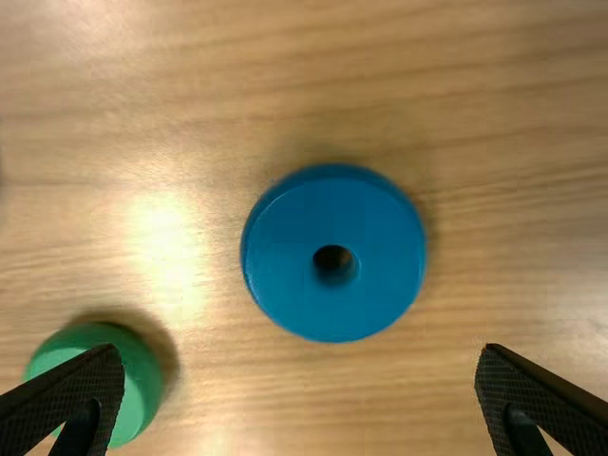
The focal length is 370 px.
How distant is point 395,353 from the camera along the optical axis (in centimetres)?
16.1

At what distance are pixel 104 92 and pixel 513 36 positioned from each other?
145 mm

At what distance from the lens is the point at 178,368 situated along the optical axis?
6.75 inches

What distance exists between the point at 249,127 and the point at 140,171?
4.7cm

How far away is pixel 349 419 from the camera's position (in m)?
0.17

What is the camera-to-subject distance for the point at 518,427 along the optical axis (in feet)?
0.27

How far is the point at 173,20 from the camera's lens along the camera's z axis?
126mm

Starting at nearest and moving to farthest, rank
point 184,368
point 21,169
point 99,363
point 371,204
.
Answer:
point 99,363 < point 371,204 < point 21,169 < point 184,368

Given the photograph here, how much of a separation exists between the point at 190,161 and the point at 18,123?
69 mm

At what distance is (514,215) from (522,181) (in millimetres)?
13

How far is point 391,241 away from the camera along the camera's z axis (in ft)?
0.41

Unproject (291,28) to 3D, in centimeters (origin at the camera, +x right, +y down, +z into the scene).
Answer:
(-0.2, -6.8, 12.5)

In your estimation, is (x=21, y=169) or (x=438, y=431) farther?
(x=438, y=431)

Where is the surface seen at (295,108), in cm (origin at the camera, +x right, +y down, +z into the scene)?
(-0.1, -4.3, 13.3)

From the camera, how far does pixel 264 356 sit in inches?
6.54

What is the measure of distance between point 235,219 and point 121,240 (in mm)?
50

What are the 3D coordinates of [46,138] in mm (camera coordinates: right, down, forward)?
(-98, -36, 142)

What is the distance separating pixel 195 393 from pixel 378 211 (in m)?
0.12

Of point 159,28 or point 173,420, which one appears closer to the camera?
point 159,28

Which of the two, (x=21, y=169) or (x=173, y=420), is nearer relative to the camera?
(x=21, y=169)

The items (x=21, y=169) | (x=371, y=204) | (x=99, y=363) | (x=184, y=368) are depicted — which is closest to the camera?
(x=99, y=363)

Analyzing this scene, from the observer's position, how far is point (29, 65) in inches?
5.29

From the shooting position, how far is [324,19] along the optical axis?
123 mm
